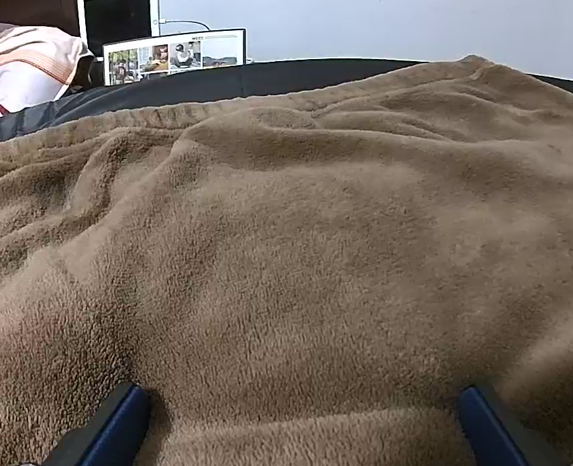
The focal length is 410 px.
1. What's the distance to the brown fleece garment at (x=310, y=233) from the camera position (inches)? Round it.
The brown fleece garment at (x=310, y=233) appears at a camera distance of 5 inches.
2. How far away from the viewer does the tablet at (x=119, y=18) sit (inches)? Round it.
Measured from the camera, the tablet at (x=119, y=18) is 30 inches away.
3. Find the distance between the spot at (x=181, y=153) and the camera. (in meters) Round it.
From the lens, the spot at (x=181, y=153) is about 0.17 meters away.
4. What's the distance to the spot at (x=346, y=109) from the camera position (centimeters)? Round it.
The camera is separated from the spot at (x=346, y=109) by 23 centimeters.
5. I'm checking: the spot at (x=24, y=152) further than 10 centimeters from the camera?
Yep
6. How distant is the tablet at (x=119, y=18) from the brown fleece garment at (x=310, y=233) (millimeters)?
The vector from the brown fleece garment at (x=310, y=233) to the tablet at (x=119, y=18) has a length of 860 millimeters.
